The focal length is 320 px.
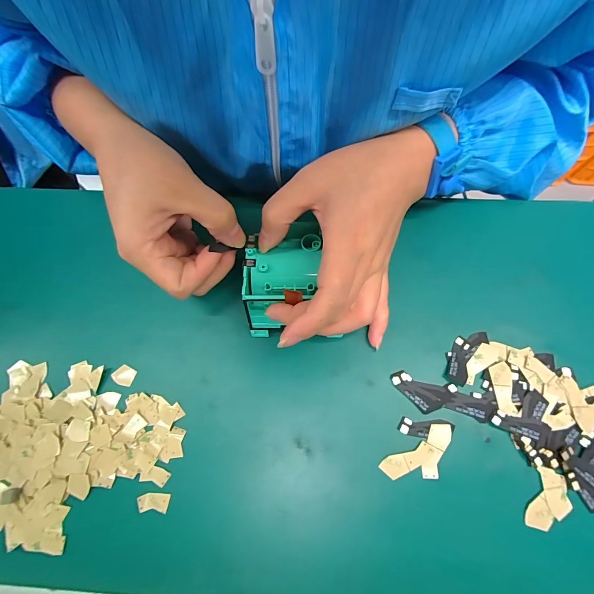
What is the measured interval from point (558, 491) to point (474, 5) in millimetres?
291

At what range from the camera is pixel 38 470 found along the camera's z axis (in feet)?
0.72

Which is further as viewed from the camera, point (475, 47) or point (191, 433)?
point (191, 433)

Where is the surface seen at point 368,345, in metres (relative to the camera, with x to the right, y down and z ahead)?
(0.055, 0.037, 0.246)

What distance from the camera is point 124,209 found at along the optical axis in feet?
0.66

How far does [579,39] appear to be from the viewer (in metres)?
0.18

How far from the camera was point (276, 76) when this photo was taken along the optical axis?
0.576 feet

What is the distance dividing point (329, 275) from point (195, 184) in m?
0.10

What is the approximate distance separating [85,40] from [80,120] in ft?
0.24

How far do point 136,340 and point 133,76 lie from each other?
0.597ft

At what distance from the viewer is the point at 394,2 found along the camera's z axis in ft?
0.55

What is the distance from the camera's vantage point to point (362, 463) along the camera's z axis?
22.1cm

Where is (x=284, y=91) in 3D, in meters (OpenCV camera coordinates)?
(-0.007, -0.117, 0.183)

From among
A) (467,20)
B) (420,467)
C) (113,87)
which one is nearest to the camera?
(467,20)

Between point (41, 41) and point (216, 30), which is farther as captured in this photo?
point (41, 41)

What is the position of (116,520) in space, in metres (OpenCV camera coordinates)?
(-0.121, 0.150, 0.214)

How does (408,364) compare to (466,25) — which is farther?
(408,364)

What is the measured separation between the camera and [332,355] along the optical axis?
0.24 m

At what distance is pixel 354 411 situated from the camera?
232 millimetres

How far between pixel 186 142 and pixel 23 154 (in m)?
0.43

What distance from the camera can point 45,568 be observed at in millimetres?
207

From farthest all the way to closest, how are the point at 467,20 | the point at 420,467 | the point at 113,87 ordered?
the point at 420,467 → the point at 113,87 → the point at 467,20

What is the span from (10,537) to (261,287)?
0.23 metres
